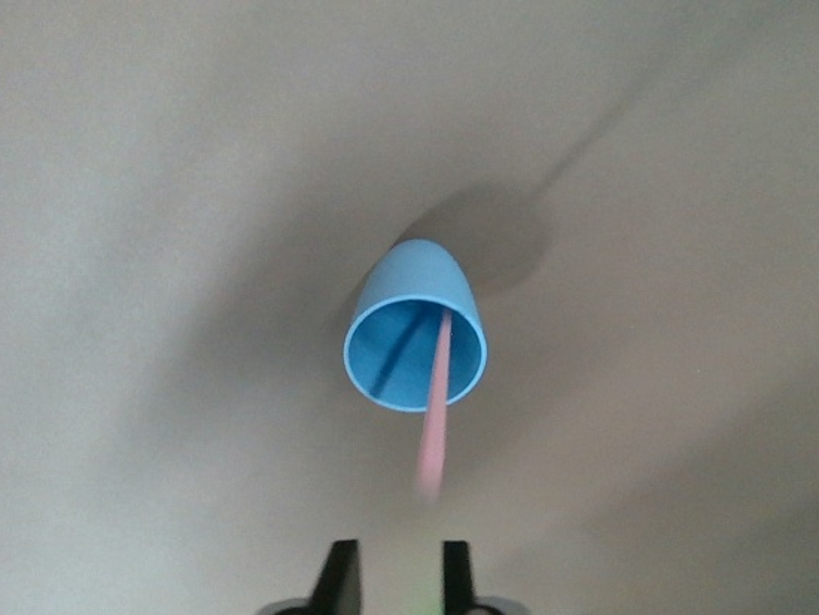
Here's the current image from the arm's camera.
Along where the gripper points, the separation between its tips and the blue cup at pixel 416,282 is 14.9 centimetres.
The in-plane displacement between the gripper axis and the blue cup at pixel 416,282 amounts to 0.1 centimetres right and 8.4 centimetres up.
